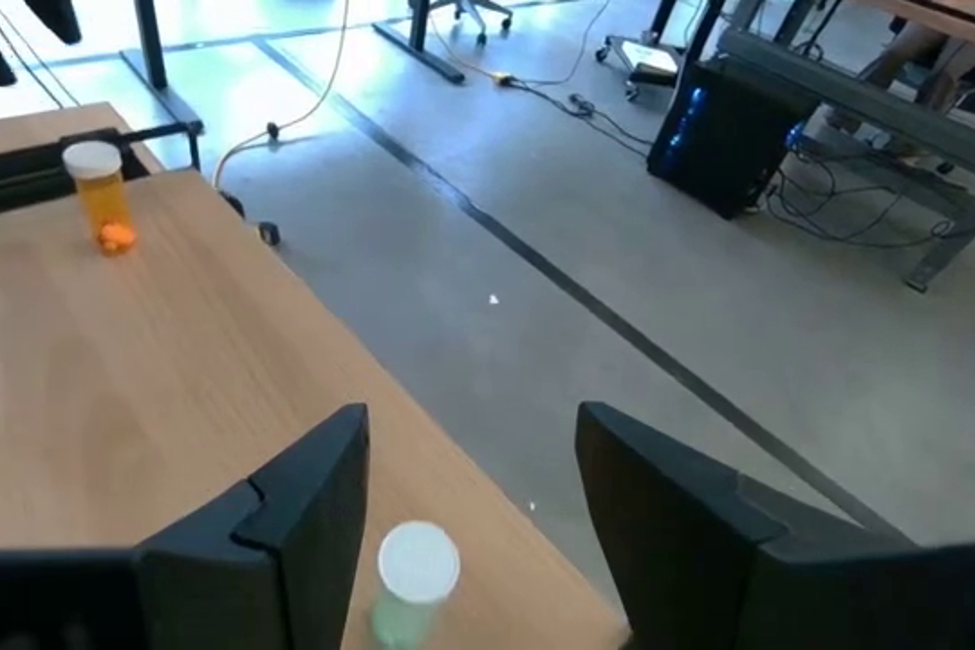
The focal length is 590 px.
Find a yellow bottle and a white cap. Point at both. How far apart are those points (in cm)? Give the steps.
Yellow bottle: at (92, 159), depth ≈ 30.8 cm
White cap: at (417, 549), depth ≈ 18.6 cm
Offset in the image plane ≈ 23.6 cm
Depth offset = 30.8 - 18.6 = 12.2 cm
Total distance = √(offset in the image plane² + depth offset²) = √(23.6² + 12.2²) = 26.6 cm
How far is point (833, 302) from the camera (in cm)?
215.1
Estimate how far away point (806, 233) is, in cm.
248.3
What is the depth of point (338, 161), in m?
2.311
